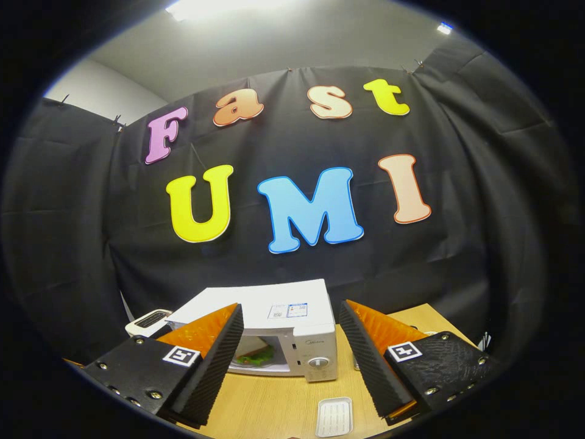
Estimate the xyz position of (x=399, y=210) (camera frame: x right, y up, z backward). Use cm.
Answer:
(38.8, 4.1, -63.4)

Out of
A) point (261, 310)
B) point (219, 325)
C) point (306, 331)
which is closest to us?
point (219, 325)

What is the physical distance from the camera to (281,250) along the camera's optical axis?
26.21 inches

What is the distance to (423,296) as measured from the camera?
0.581m

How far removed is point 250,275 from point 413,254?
0.607m

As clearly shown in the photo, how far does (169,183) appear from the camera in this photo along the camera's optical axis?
67.7 cm

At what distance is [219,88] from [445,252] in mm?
1295

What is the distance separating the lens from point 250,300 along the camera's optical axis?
472 millimetres

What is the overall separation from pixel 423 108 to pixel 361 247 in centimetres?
80.4

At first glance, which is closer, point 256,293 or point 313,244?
point 256,293

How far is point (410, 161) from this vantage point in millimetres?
635

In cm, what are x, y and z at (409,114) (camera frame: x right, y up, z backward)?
(52.8, 53.6, -63.6)

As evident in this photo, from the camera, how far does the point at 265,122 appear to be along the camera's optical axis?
67.7 centimetres

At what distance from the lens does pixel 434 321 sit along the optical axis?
42.8 cm

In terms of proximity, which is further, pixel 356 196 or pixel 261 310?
pixel 356 196

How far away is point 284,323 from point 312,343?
7.6 centimetres

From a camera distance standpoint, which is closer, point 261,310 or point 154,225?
point 261,310

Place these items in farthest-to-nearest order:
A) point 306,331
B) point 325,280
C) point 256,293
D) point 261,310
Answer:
point 325,280 → point 256,293 → point 261,310 → point 306,331

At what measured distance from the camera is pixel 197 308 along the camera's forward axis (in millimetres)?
420

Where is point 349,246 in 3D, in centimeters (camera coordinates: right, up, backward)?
(19.7, -10.5, -64.8)

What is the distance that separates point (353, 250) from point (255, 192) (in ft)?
1.352

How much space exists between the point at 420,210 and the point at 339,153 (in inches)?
15.42

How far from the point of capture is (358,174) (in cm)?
66.3
